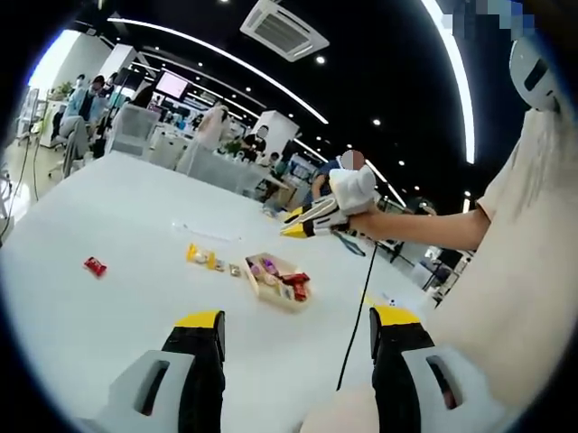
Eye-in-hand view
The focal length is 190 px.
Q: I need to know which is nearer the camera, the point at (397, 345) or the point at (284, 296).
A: The point at (397, 345).
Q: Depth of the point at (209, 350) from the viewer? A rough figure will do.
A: 6 cm.
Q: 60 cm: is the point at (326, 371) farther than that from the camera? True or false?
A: False.
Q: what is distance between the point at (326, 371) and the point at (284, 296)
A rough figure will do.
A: 22 cm.
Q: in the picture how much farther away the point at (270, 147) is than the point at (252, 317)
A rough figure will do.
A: 480 cm.
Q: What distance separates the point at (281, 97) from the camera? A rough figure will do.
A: 450 cm.
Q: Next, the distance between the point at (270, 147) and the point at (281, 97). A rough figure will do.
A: 150 cm.
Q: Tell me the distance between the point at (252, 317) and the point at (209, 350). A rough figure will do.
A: 32 cm.
